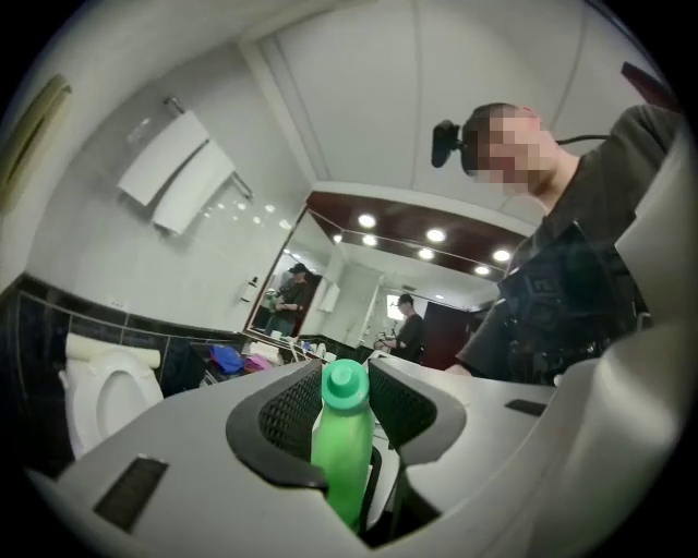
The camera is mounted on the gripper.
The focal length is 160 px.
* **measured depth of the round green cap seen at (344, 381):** 3.9 in
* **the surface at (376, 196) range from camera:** 41.6 in
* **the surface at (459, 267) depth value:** 47.3 in
